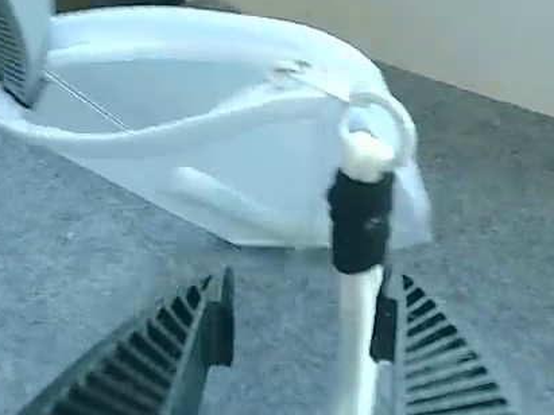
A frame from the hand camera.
What's the camera depth reading for point x=123, y=394 (millimeters)? Digits only.
Answer:
92
Is the separation between point x=12, y=119 and the camera under 100 millimeters? Return a boolean.
Answer:
False
I want to know how far point x=147, y=0 is from point x=123, y=394. (Unit: millimeters) Digits only.
Answer:
696
Tell which is farther away: point x=147, y=0 or point x=241, y=392.
Answer:
point x=147, y=0
Point x=47, y=182 or point x=272, y=411: which one is farther away from the camera?
Answer:
point x=47, y=182
is point x=427, y=142 further away than 720 millimeters from cam
Return a boolean.
Answer:
False
Now find how far point x=272, y=411 is from point x=12, y=119. (Unit: millimeters) Digits only.
Answer:
171
I want to know how far point x=241, y=392 is from point x=47, y=182. (Unit: millimeters) Digits only.
Answer:
235
